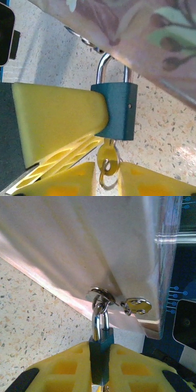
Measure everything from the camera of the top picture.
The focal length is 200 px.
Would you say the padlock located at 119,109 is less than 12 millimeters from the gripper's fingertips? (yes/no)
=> no
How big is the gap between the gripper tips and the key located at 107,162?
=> About 5 millimeters.
